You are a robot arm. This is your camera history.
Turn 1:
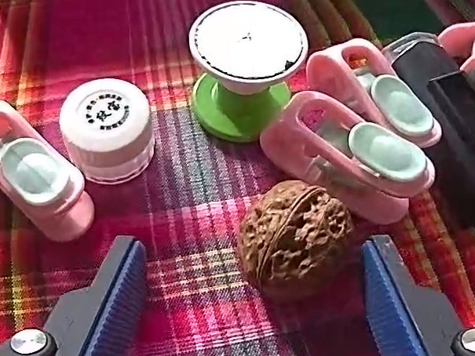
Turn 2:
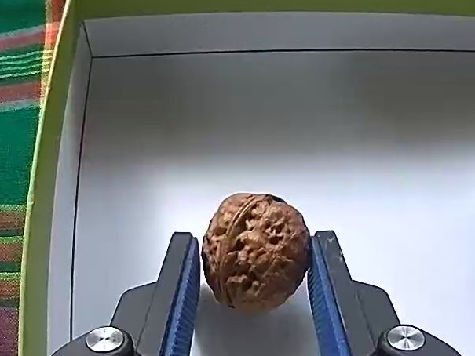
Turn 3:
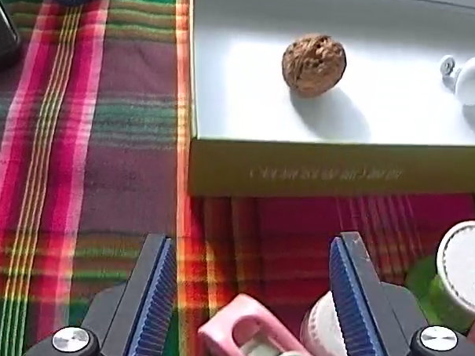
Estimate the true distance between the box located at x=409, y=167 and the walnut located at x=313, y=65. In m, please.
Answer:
0.06 m
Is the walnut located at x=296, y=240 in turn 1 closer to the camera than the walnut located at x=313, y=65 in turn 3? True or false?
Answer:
true
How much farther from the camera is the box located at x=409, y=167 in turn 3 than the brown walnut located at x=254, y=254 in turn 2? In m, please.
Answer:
0.07 m
